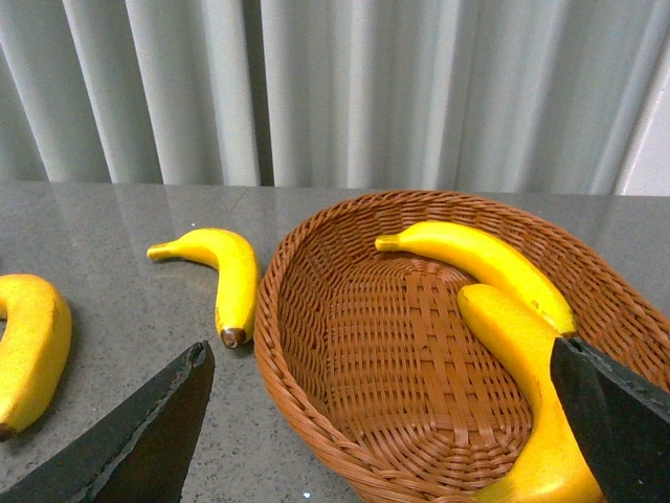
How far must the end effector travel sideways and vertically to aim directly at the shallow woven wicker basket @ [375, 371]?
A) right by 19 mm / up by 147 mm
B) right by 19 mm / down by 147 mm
B)
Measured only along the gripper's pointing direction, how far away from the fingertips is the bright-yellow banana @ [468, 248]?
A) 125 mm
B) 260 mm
B)
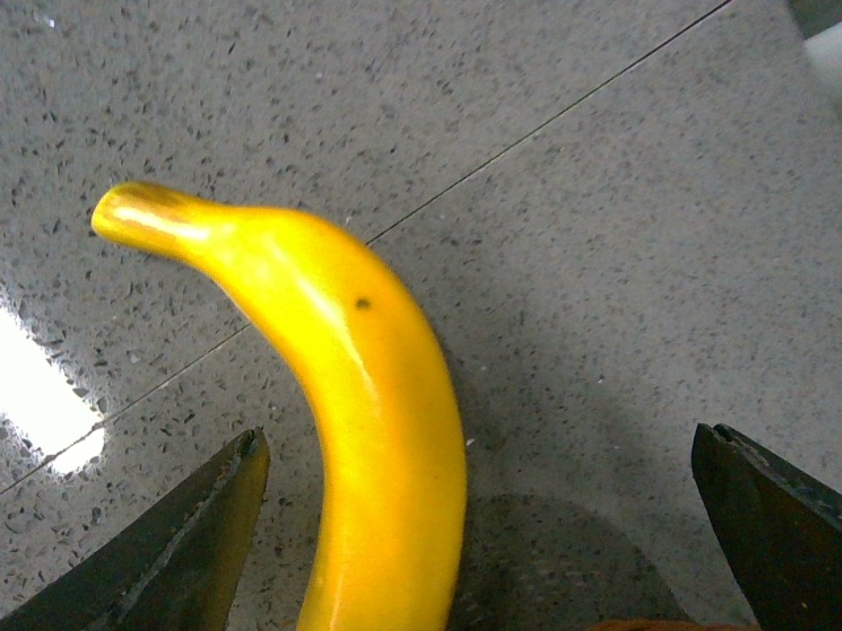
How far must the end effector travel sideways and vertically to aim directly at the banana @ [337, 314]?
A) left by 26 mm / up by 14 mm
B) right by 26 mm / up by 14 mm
A)
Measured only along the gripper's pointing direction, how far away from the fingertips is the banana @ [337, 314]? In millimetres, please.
23 mm.
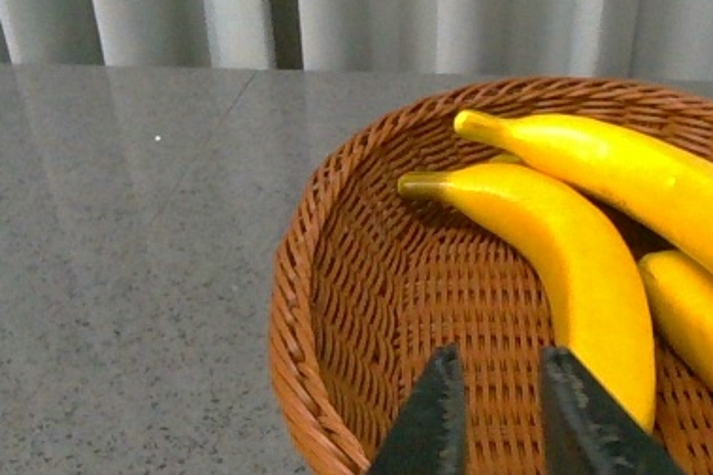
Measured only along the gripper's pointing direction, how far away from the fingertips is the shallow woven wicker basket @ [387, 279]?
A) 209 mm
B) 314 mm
A)
